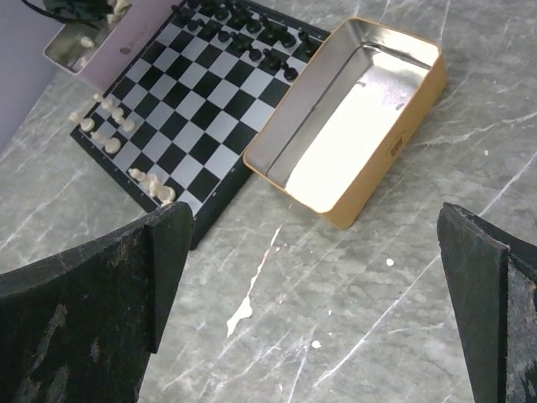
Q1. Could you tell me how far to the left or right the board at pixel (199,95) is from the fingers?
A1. Measured left/right from the fingertips, the board at pixel (199,95) sits 153 millimetres left.

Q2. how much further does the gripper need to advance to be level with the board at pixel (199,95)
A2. The forward offset of the board at pixel (199,95) from the gripper's fingertips along the gripper's pointing direction is 316 millimetres.

